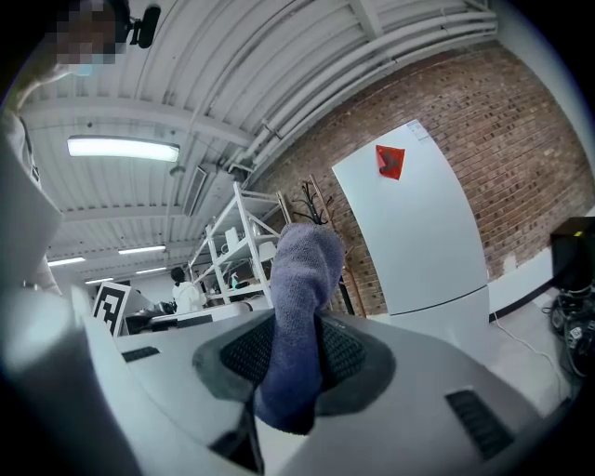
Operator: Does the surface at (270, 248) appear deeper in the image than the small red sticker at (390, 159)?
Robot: Yep.
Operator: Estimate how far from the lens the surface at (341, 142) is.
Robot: 1.22 m.
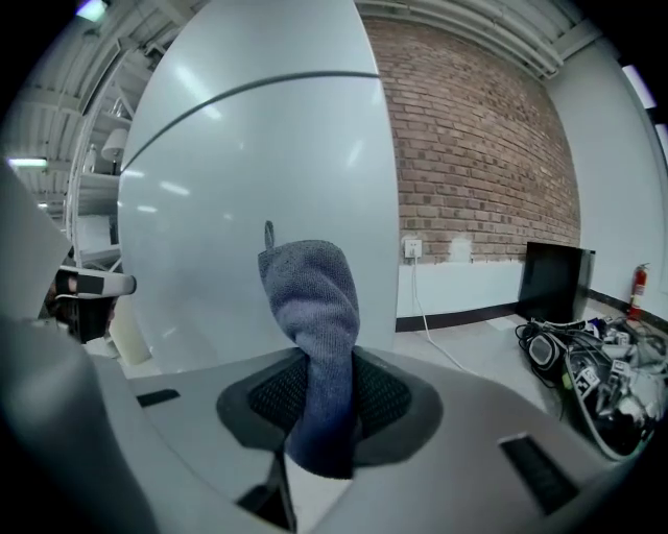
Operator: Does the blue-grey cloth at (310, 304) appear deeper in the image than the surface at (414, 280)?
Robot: Nope.
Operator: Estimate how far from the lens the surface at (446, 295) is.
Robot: 0.72 m.
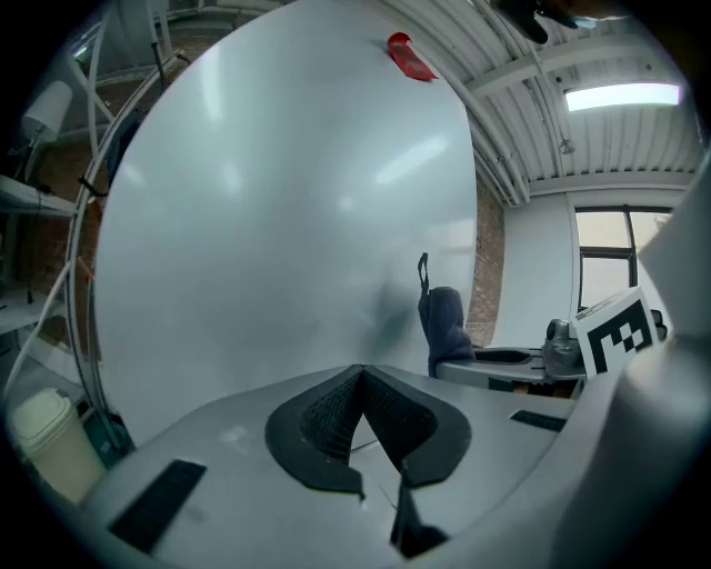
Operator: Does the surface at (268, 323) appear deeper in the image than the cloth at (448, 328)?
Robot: Nope.
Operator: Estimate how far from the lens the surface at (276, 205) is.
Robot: 0.12 m.
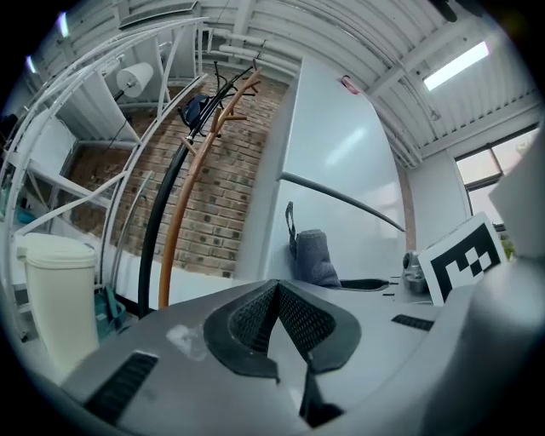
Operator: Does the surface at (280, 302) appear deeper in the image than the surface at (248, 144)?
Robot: Nope.
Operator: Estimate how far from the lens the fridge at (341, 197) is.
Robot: 0.22 m.
